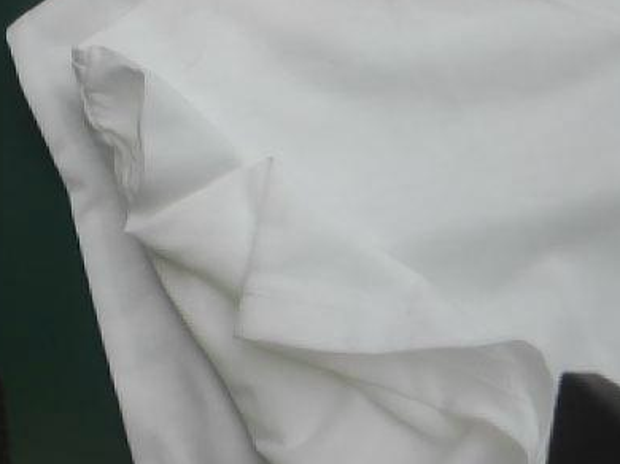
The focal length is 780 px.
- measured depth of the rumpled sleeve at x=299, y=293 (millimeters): 251
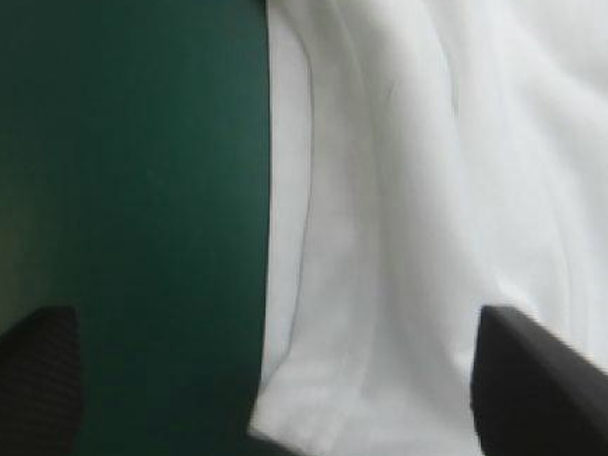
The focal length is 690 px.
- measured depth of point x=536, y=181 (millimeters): 209
